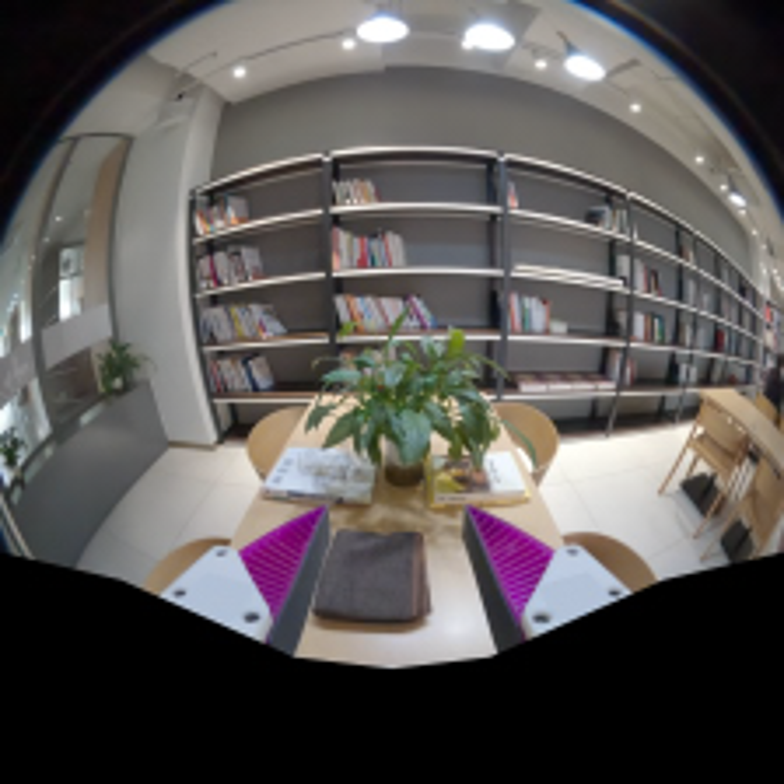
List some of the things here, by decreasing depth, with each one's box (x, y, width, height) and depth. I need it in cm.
- row of books: [206, 354, 67, 42], 207.5 cm
- row of books: [200, 304, 87, 39], 194.7 cm
- row of books: [336, 294, 102, 38], 192.7 cm
- row of books: [508, 290, 42, 42], 189.4 cm
- row of books: [196, 245, 66, 45], 178.8 cm
- row of books: [332, 228, 74, 42], 178.5 cm
- row of books: [192, 196, 56, 38], 159.3 cm
- wooden chair: [245, 406, 63, 74], 102.9 cm
- wooden chair: [494, 402, 66, 81], 101.7 cm
- wooden chair: [144, 539, 87, 56], 48.3 cm
- dark gray folded cloth: [312, 528, 118, 95], 42.1 cm
- wooden table: [231, 413, 333, 255], 35.6 cm

